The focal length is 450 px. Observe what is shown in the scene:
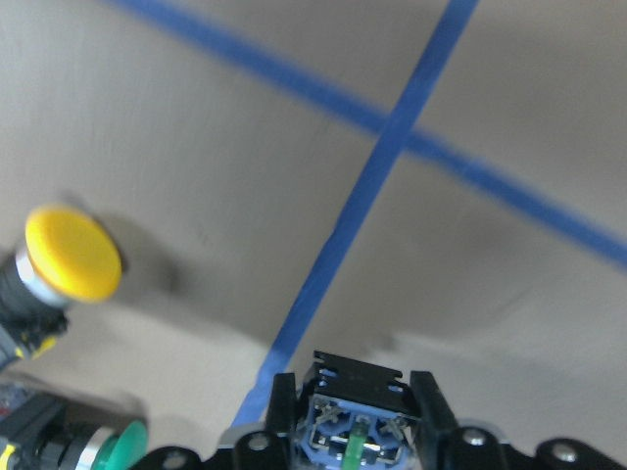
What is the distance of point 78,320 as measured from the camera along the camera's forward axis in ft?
0.654

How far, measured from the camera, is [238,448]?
0.110m

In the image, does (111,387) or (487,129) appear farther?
(111,387)

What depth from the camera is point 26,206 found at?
192 mm

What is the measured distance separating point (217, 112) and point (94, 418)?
14.8cm

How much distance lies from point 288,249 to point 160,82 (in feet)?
0.277

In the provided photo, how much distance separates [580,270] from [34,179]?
0.764 ft

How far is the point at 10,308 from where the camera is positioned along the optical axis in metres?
0.170

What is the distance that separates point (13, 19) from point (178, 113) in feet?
0.240

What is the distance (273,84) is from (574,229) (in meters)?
0.138

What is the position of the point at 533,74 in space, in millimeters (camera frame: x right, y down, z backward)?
(86, -64, -179)

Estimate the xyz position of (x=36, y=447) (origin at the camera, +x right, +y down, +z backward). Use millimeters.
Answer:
(-108, 82, -174)

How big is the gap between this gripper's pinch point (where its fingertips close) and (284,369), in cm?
4.9

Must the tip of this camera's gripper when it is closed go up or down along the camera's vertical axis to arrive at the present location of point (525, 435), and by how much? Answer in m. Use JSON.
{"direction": "down", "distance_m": 0.033}

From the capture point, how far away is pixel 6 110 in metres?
0.184

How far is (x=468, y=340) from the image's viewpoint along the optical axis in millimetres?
198

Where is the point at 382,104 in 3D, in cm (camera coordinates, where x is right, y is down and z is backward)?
(2.7, -5.3, -18.2)

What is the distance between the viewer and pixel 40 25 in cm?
17.8

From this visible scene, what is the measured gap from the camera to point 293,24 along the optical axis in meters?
0.177

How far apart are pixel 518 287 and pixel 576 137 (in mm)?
65

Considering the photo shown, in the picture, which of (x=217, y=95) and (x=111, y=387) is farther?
(x=111, y=387)

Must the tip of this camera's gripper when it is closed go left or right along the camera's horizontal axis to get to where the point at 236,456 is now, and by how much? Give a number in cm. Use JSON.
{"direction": "left", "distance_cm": 3.1}

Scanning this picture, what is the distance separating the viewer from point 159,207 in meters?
0.190

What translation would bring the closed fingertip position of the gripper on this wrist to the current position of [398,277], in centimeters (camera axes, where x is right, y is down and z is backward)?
(2.3, -4.0, -3.3)

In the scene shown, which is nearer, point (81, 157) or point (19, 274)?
point (19, 274)
